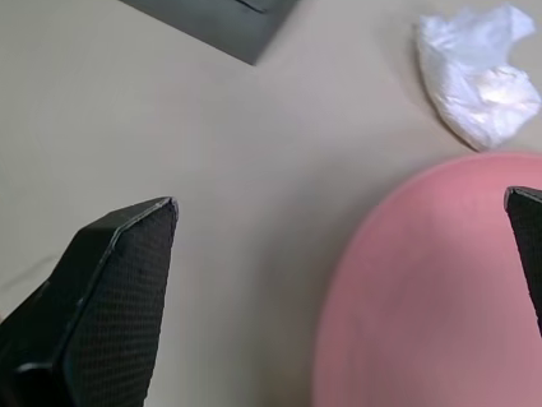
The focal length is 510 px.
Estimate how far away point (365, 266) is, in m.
0.174
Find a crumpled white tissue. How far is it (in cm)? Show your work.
Location: (477, 73)
Opposite edges: (425, 86), (526, 73)
Size in the image = √((526 - 425)² + (86 - 73)²) = 102 px
Real size ≈ 4.7 cm
Distance from the camera = focal length · real size / size in the image = 510 · 4.7 / 102 = 23.5 cm
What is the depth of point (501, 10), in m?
0.235
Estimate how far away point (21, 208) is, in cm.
17.5
